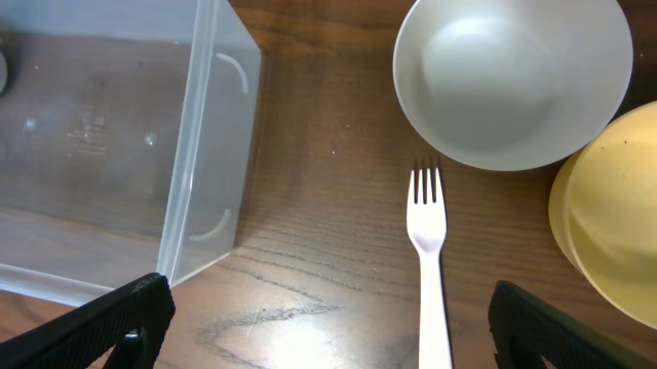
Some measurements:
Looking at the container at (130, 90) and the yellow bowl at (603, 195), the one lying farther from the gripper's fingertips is the container.
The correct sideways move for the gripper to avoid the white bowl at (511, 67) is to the left.
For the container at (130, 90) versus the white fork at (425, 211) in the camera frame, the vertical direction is up.
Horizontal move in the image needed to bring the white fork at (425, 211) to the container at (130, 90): left.
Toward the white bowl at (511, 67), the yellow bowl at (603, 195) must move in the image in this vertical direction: up.
